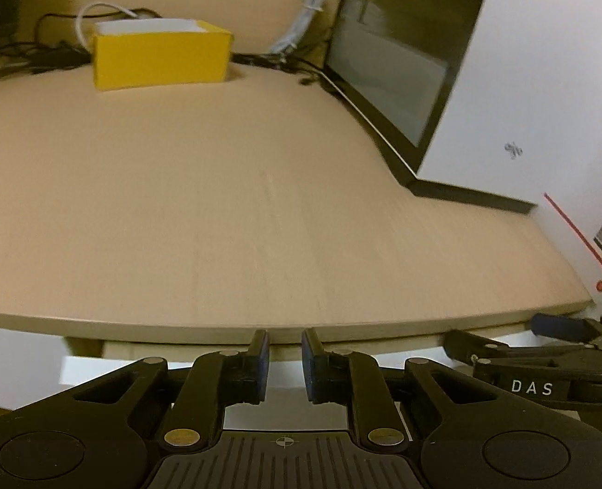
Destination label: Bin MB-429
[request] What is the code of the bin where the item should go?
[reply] MB-429
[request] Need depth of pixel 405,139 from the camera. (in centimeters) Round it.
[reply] 35
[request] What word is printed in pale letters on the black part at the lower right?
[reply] DAS
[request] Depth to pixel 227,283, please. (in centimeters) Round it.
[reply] 19
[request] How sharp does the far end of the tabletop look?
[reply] Slightly blurry
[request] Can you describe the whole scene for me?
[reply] A black gripper faces the edge of a light wood-coloured table that is mostly empty. A yellow box with a white top sits near the back left, with cables along the back. A large white boxy object with a dark-framed front stands on the right.
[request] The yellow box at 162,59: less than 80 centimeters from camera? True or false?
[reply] true
